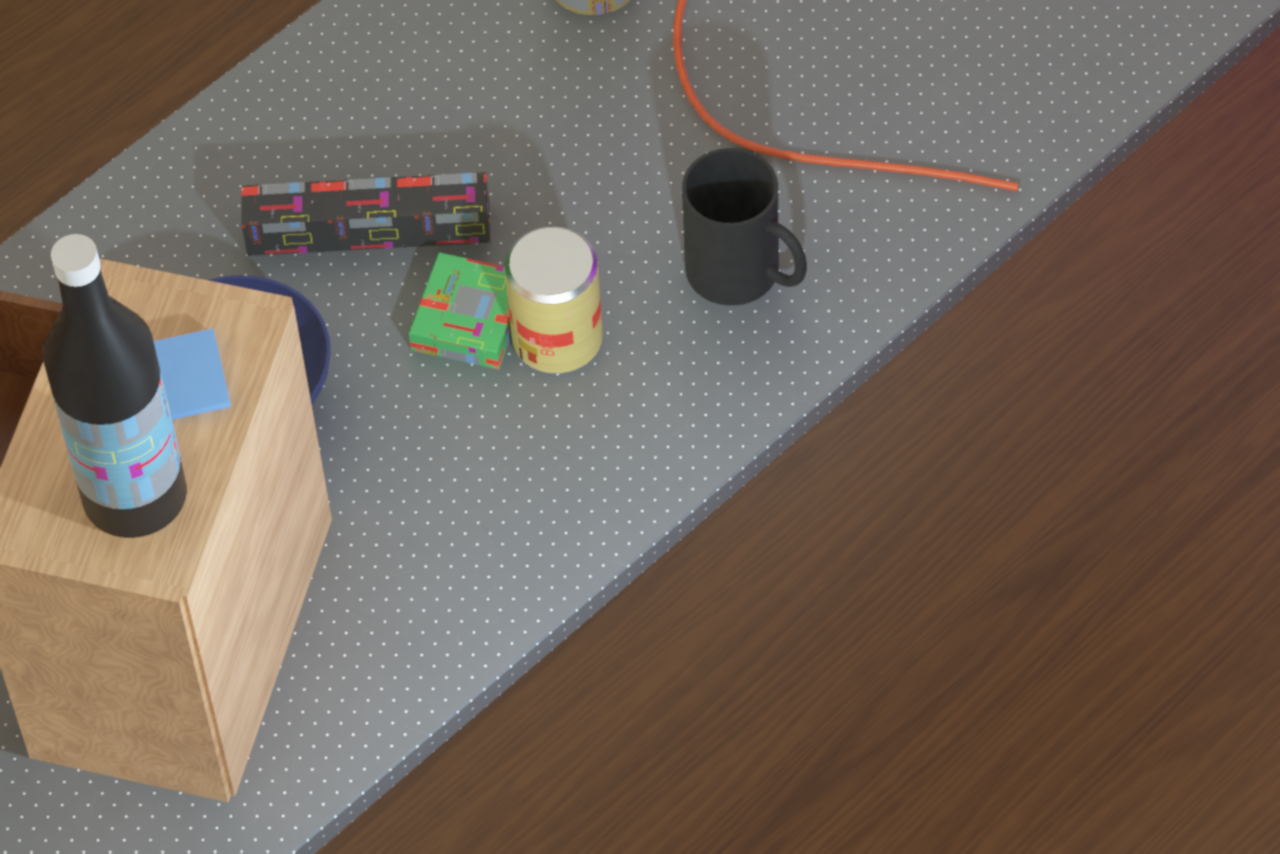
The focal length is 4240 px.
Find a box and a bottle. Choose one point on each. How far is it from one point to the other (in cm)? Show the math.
Box: pixel (463, 312), depth: about 345.4 cm
Bottle: pixel (111, 401), depth: about 287.4 cm
Difference across the image: about 22.7 cm
Depth difference = 345.4 - 287.4 = 58.0 cm
Total distance = sqrt(difference across the image^2 + depth difference^2) = sqrt(22.7^2 + 58.0^2) = 62.3 cm
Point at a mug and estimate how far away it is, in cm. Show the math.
Position in the image: (735, 228)
Edges: (705, 154), (757, 298)
Size in the image = sqrt((757 - 705)^2 + (298 - 154)^2) = 153 px
Physical size: about 12.9 cm
Distance = focal length * physical size / size in the image = 4240 * 12.9 / 153 = 357.5 cm
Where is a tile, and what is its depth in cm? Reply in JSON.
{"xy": [192, 373], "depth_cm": 308.7}
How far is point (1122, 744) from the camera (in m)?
4.307
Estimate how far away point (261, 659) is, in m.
3.247
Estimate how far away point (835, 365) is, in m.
3.446
